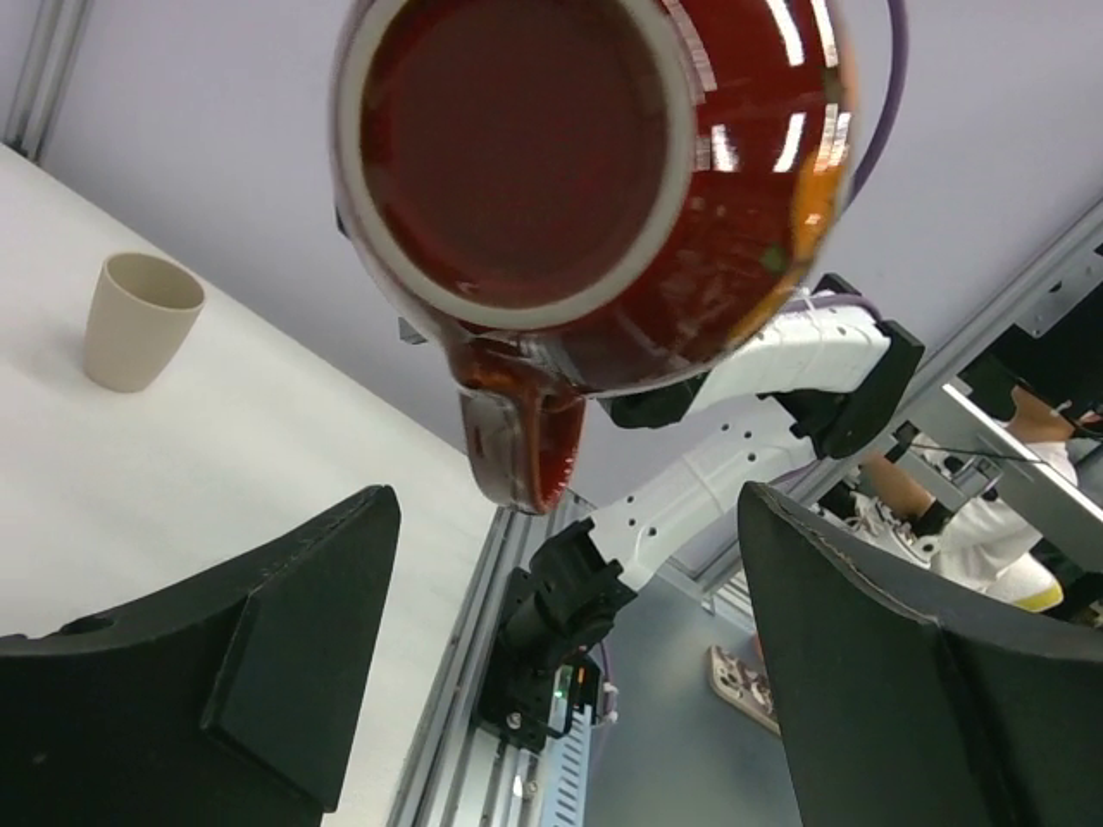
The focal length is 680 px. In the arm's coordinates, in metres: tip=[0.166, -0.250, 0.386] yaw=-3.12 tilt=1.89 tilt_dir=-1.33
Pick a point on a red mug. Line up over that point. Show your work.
Red mug: pixel (592, 188)
Spot straight below the gripper: (564, 501)
Offset right in the image ≈ -0.034 m (as if seen from straight overhead; perspective puts the point's pixel right of the landing spot)
Offset up in the image ≈ -0.015 m (as if seen from straight overhead; perspective puts the point's pixel above the landing spot)
Image right, in the arm's axes = (cos(yaw), sin(yaw)) = (cos(-3.12), sin(-3.12)) = (-1.000, -0.022)
Image up, in the arm's axes = (-sin(yaw), cos(yaw)) = (0.022, -1.000)
Move = offset right × image right + offset up × image up = -0.034 × (-1.000, -0.022) + (-0.015) × (0.022, -1.000) = (0.034, 0.016) m
Goal = tip + move = (0.166, -0.250) + (0.034, 0.016) = (0.200, -0.234) m
Length of the move = √(0.034² + 0.016²) = 0.038 m
Lined up before moving (within 0.02 m)? 0.038 ≥ 0.02, so no
